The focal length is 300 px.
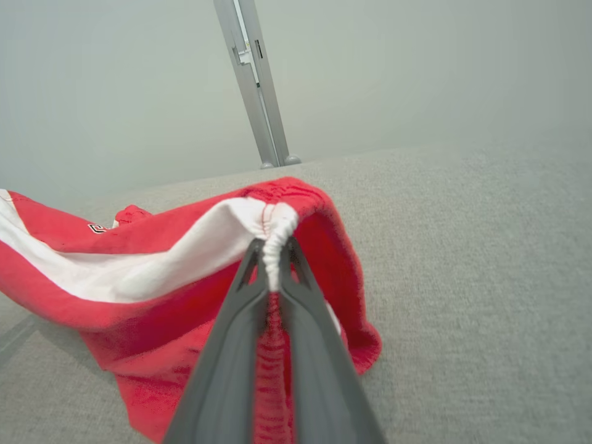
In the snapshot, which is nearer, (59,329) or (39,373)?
(39,373)

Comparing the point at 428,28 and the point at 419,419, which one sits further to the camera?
the point at 428,28

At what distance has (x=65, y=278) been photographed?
0.595ft

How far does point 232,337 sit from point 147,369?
153mm

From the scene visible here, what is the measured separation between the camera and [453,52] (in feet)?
1.956

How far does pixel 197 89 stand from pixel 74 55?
299mm

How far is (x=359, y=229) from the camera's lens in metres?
0.269

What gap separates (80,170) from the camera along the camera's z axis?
819mm

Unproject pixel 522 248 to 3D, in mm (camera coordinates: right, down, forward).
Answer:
(156, 18, 225)

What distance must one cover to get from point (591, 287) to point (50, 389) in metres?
0.362

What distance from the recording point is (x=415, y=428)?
0.499ft

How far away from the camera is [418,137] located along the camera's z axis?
0.696m

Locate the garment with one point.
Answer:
[145,271]

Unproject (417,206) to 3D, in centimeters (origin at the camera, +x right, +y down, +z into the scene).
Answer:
(10.6, -1.3, 28.2)

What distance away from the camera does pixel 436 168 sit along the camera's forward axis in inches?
13.09

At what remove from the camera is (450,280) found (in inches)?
8.39

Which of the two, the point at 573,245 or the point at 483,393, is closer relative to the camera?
the point at 483,393

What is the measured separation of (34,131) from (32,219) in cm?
79.1
